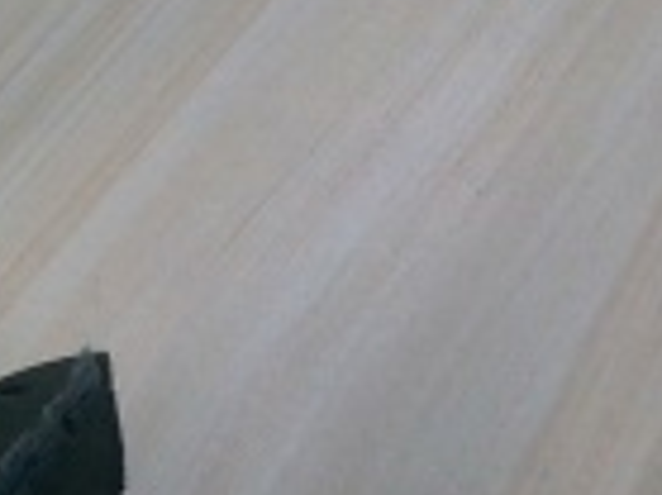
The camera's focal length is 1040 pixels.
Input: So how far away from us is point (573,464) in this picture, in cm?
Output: Somewhere near 14.4 centimetres.
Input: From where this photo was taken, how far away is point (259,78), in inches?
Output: Depth: 7.6 inches.
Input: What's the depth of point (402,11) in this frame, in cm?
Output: 19.9 centimetres or so.
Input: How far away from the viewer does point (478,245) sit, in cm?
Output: Maybe 16.7 centimetres.
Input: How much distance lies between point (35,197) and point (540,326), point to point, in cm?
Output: They're about 8.9 centimetres apart.
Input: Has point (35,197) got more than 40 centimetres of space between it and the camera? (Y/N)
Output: N
